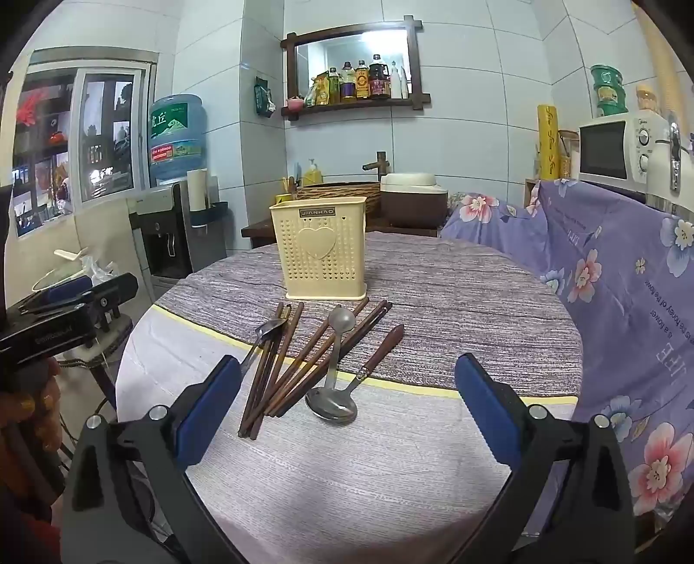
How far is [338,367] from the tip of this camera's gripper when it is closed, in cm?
16.2

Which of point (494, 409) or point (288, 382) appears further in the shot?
point (288, 382)

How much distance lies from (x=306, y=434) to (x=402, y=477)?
8.9 cm

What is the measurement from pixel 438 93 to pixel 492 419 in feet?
4.613

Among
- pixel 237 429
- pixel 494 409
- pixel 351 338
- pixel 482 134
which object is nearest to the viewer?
pixel 494 409

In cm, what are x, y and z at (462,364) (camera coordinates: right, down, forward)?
(4.8, 3.6, 10.1)

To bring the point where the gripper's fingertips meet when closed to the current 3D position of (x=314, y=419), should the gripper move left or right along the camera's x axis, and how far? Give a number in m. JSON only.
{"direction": "left", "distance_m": 0.031}

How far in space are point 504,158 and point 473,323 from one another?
115.0 cm

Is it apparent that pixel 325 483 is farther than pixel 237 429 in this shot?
No

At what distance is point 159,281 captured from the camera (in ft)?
3.401

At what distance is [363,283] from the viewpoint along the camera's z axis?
421 millimetres

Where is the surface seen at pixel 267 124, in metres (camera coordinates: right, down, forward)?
(-0.403, -0.781, 1.130)

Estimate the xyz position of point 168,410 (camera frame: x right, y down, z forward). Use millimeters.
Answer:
(-56, 40, 61)

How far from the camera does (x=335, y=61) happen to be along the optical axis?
41.67 inches

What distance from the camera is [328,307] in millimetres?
401

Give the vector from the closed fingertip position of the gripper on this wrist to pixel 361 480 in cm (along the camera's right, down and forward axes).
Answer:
(0.9, 11.1, 2.6)

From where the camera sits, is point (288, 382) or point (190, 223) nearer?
point (288, 382)

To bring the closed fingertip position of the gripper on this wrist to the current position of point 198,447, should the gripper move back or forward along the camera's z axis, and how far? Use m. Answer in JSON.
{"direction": "back", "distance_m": 0.067}

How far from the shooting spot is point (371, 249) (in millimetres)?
662

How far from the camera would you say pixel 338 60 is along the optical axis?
1051mm

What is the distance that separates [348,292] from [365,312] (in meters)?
0.050

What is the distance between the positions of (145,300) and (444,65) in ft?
6.213

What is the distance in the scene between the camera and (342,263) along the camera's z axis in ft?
1.317

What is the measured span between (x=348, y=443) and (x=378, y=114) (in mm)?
1365

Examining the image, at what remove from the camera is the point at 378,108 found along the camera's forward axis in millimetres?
1131

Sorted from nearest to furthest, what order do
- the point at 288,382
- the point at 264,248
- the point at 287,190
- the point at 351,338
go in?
the point at 288,382, the point at 351,338, the point at 264,248, the point at 287,190

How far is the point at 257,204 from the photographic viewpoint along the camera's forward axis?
1.165m
